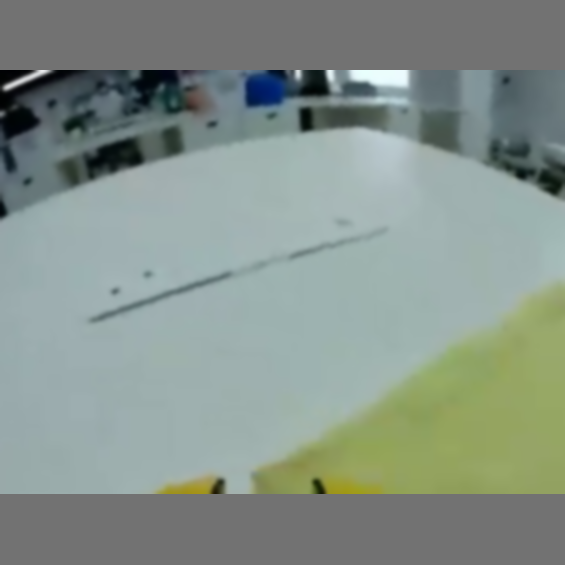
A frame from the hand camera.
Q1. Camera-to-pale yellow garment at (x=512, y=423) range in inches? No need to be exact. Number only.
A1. 6

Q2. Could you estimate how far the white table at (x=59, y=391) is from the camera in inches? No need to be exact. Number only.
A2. 7

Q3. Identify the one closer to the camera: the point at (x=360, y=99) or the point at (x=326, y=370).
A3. point at (x=326, y=370)

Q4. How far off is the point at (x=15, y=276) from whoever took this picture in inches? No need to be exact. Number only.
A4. 13

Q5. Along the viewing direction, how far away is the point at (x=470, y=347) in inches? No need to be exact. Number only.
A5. 7

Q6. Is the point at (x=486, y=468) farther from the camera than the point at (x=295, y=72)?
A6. no

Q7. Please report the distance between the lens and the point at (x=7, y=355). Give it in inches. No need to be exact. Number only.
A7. 8

